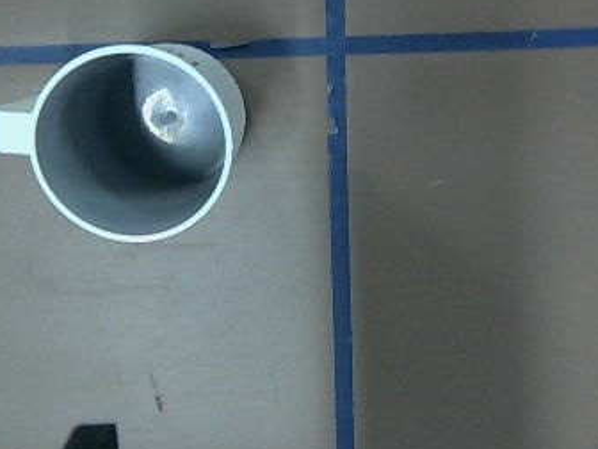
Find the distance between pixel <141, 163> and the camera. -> 43.3 cm
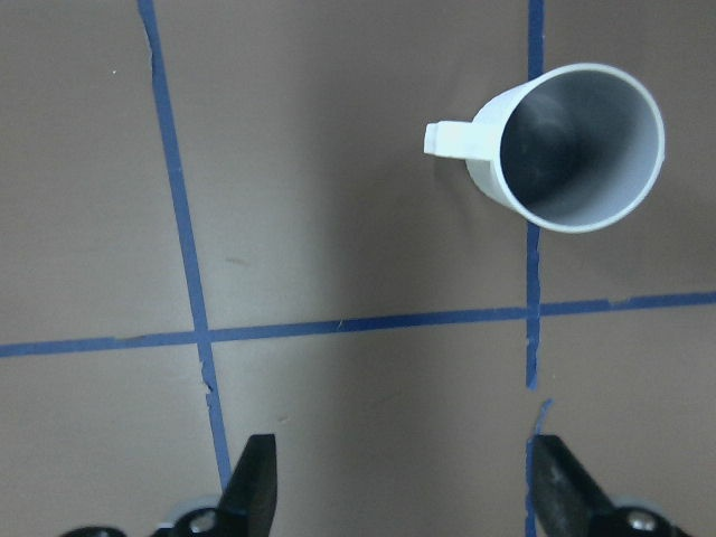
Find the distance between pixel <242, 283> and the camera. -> 36.6 cm
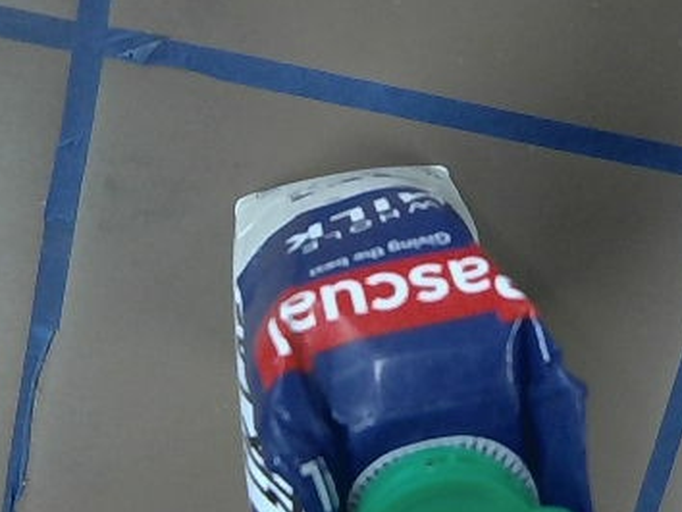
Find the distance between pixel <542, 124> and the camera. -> 31.1 cm
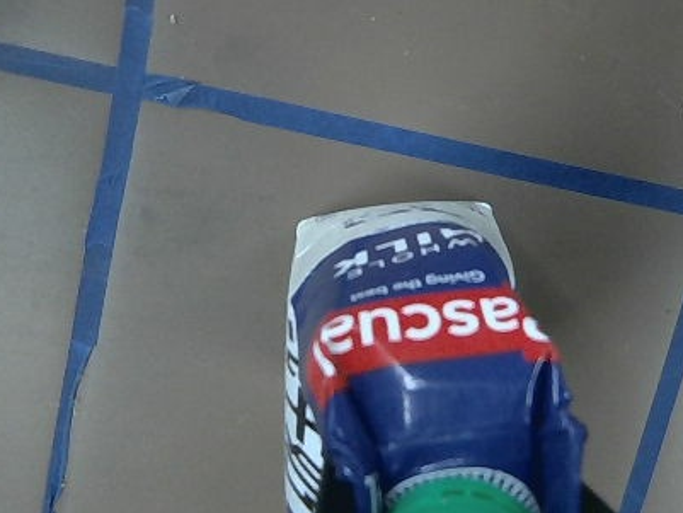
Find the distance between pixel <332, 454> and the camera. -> 13.9 cm
